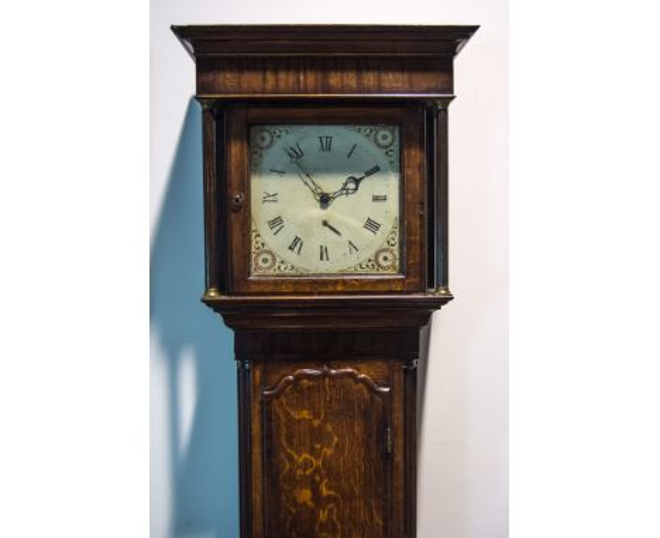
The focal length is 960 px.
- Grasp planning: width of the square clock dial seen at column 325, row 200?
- 0.31 m
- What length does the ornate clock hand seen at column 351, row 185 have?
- 0.13 m
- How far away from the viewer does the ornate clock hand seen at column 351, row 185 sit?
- 1.95 m
